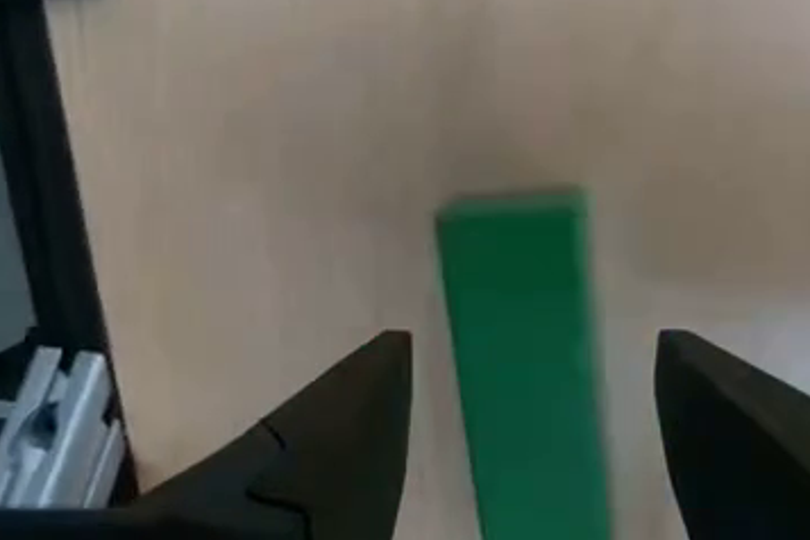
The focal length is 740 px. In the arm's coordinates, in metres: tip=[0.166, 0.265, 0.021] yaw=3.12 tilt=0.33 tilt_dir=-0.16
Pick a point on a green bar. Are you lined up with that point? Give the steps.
Green bar: pixel (513, 239)
Spot straight below the gripper: (557, 323)
Offset right in the picture ≈ -0.007 m
Offset up in the picture ≈ 0.014 m
Picture right, in the arm's axes = (cos(yaw), sin(yaw)) = (cos(3.12), sin(3.12)) = (-1.000, 0.022)
Picture up, in the arm's axes = (-sin(yaw), cos(yaw)) = (-0.022, -1.000)
Move = offset right · picture right + offset up · picture up = -0.007 · (-1.000, 0.022) + 0.014 · (-0.022, -1.000) = (0.007, -0.014) m
Target = tip + move = (0.166, 0.265) + (0.007, -0.014) = (0.173, 0.251) m
Distance to move = √(0.007² + (-0.014)²) = 0.016 m
Lined up (within 0.02 m)? 0.016 < 0.02, so yes
